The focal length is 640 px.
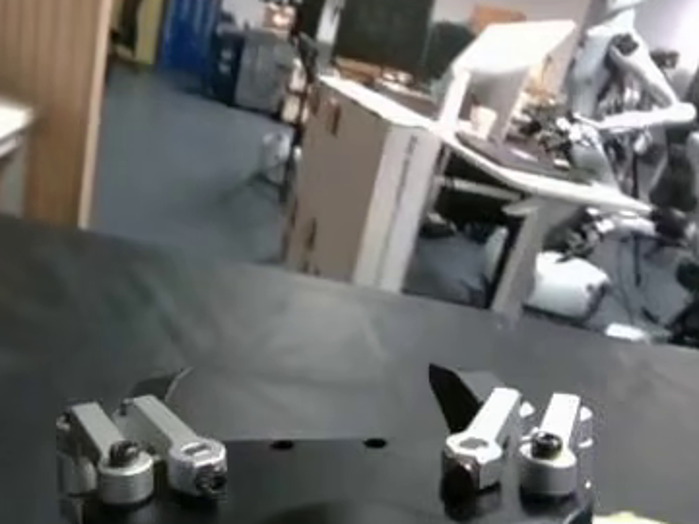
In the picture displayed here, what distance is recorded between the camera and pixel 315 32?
9.623 feet

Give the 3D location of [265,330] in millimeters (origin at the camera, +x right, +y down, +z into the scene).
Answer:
(-69, 55, 513)

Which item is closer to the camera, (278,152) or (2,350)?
(2,350)

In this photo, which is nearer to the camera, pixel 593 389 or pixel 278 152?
pixel 593 389

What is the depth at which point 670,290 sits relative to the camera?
153.14 inches

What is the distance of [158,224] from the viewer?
2888mm

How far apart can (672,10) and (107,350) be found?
7370mm

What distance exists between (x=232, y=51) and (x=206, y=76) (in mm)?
395

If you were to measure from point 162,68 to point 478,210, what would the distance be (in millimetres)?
3916

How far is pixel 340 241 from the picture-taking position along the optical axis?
1.431m

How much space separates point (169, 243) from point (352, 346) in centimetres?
231.9

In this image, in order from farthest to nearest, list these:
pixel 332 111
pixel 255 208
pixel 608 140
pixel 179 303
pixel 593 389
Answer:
pixel 255 208 > pixel 608 140 > pixel 332 111 > pixel 593 389 > pixel 179 303

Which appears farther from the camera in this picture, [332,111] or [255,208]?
[255,208]

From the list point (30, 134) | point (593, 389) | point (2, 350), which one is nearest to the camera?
point (2, 350)

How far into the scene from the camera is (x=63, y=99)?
104.0 centimetres

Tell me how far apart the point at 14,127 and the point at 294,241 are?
992 millimetres

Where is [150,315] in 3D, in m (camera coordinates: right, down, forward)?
(-0.156, 0.041, 0.487)

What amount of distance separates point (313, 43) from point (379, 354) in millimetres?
2745

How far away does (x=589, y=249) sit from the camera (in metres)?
2.207

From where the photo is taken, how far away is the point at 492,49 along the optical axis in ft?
9.228

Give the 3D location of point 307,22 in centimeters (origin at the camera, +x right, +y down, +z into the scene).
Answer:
(-20.5, -115.5, 301.3)

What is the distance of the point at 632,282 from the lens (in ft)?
12.641

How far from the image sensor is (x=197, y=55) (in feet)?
20.661
